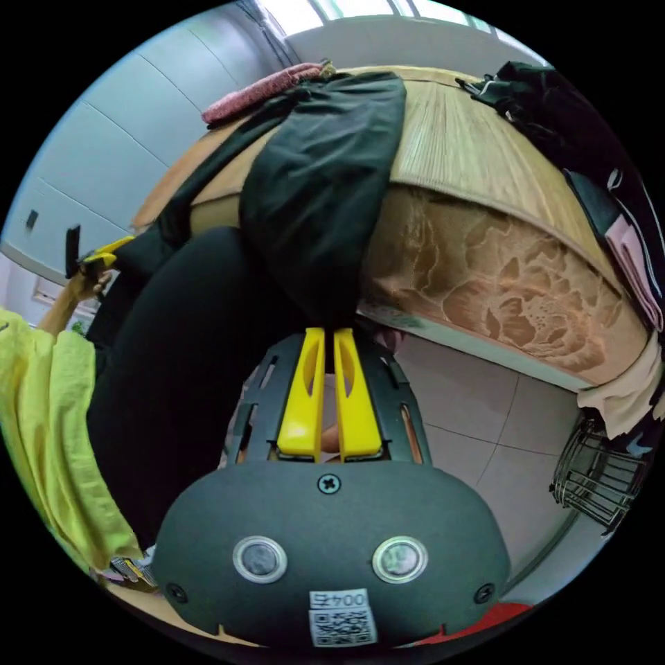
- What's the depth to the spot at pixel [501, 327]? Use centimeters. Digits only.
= 17.4
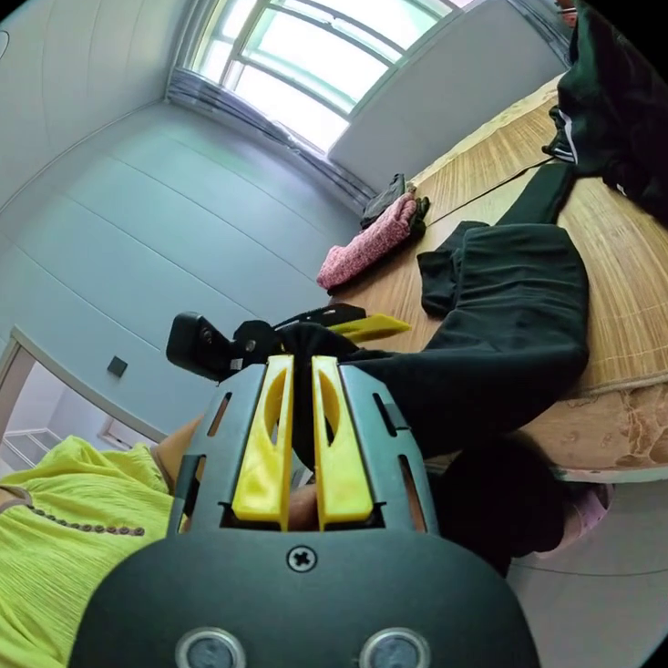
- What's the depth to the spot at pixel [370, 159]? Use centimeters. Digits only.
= 208.1
